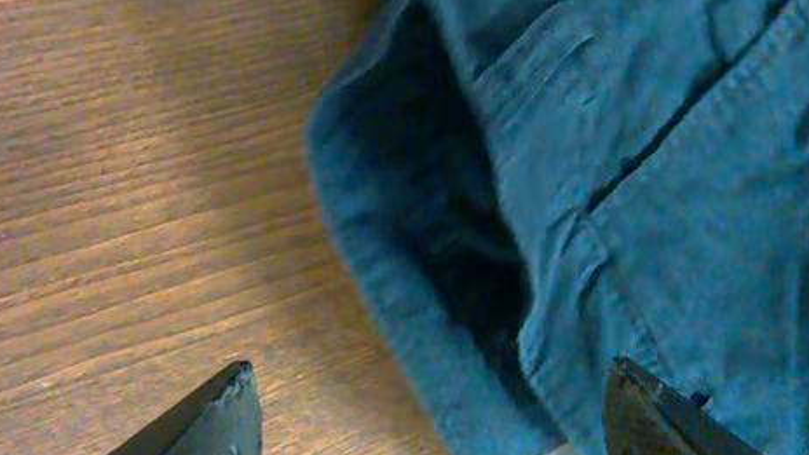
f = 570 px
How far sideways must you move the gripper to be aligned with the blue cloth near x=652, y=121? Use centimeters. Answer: Approximately 8.4 centimeters right.
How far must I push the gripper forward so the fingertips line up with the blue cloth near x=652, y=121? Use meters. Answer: Looks like 0.137 meters.
